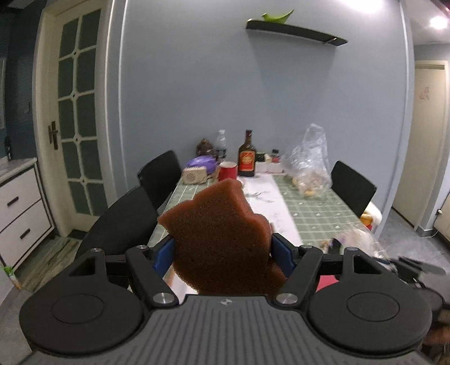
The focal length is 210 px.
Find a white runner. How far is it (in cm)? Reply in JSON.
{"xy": [263, 195], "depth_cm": 91.8}
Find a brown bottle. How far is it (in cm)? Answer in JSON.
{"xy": [247, 152], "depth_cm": 106.1}
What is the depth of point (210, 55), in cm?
101.1
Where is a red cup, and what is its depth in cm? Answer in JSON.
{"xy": [228, 169], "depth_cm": 97.8}
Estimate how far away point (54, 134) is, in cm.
129.1
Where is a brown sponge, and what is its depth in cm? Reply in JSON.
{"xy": [222, 241], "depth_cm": 12.5}
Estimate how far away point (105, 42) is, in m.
0.922
